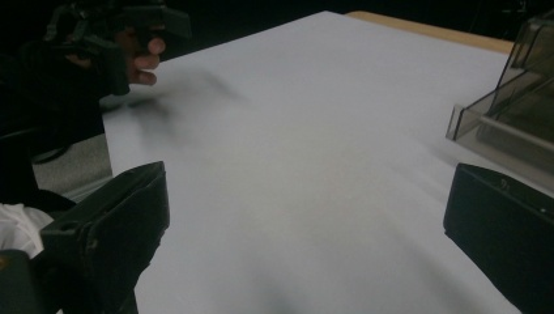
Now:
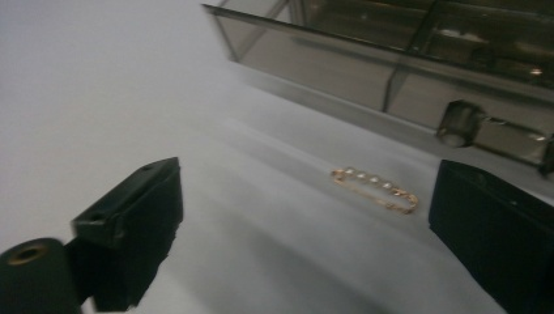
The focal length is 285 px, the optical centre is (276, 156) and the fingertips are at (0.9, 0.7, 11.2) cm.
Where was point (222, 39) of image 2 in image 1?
[455, 126]
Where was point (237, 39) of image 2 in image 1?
[464, 126]
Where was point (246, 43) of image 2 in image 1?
[465, 129]
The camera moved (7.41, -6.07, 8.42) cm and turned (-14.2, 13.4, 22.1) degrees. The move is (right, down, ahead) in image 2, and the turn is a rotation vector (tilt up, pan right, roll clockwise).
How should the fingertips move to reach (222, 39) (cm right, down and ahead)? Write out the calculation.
Same point in image 1: (455, 126)
Lens distortion: small
Without the rotation = (455, 126) rotated by (14.2, -13.4, -22.1) degrees = (348, 7)
Parallax in x = 348 - 222 = 126 px
Pixels from centre = 348 - 276 = 72 px
Depth = (focal length × move right - pixels from centre × move ahead) / parallax = (285 × 7.41 - 72 × 8.42) / 126 = (2111.85 - 606.24) / 126 = 1505.61 / 126 = 11.9 cm
Right of the camera = (x - centre x) × depth / focal length = (222 - 276) × 11.9 / 285 = -2.3 cm
Down from the camera = (y - centre y) × depth / focal length = (39 - 156) × 11.9 / 285 = -4.9 cm
From the fingertips = (right, down, depth) - fingertips = (-2.3, -4.9, 11.9) - (0.9, 0.7, 11.2) = (-3.2, -5.6, 0.7) cm
Between the fingers? no
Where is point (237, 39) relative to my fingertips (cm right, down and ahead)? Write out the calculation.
Same point in image 1: (464, 126)
Lens distortion: small
Without the rotation = (464, 126) rotated by (14.2, -13.4, -22.1) degrees = (356, 4)
Parallax in x = 356 - 237 = 119 px
Pixels from centre = 356 - 276 = 80 px
Depth = (focal length × move right - pixels from centre × move ahead) / parallax = (285 × 7.41 - 80 × 8.42) / 119 = (2111.85 - 673.6) / 119 = 1438.25 / 119 = 12.1 cm
Right of the camera = (x - centre x) × depth / focal length = (237 - 276) × 12.1 / 285 = -1.7 cm
Down from the camera = (y - centre y) × depth / focal length = (39 - 156) × 12.1 / 285 = -5.0 cm
From the fingertips = (right, down, depth) - fingertips = (-1.7, -5.0, 12.1) - (0.9, 0.7, 11.2) = (-2.6, -5.7, 0.9) cm
Between the fingers? no
